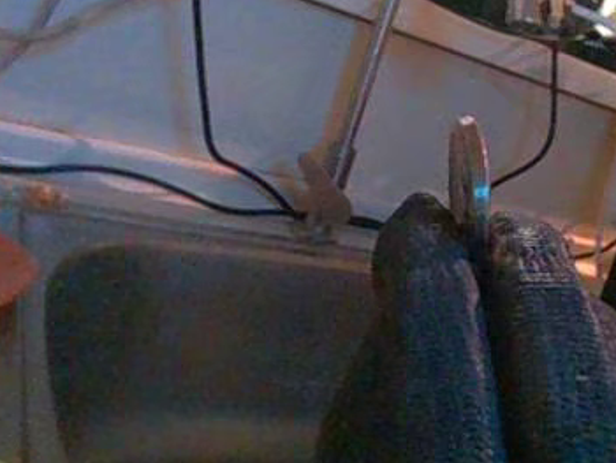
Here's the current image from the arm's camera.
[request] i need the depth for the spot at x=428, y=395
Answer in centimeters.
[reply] The spot at x=428, y=395 lies at roughly 6.1 cm from the camera.
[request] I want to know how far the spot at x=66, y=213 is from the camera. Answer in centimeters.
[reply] The z-distance from the camera to the spot at x=66, y=213 is 55.1 cm.
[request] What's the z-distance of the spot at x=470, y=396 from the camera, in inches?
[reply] The distance between the lens and the spot at x=470, y=396 is 2.4 in.
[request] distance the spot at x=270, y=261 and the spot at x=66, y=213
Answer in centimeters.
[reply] The 3D distance between the spot at x=270, y=261 and the spot at x=66, y=213 comes to 16.1 cm.
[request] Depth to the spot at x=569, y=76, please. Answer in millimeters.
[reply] The distance from the camera to the spot at x=569, y=76 is 748 mm.
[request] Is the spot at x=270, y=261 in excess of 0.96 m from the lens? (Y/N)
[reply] N
